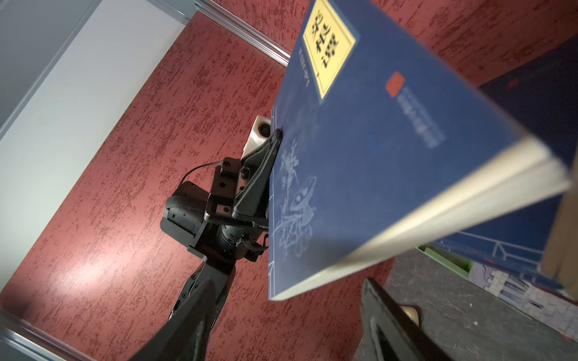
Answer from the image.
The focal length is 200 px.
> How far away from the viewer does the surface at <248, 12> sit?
around 24.1in
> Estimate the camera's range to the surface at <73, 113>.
around 23.8in
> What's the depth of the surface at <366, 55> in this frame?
around 3.2in
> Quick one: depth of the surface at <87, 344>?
around 21.9in
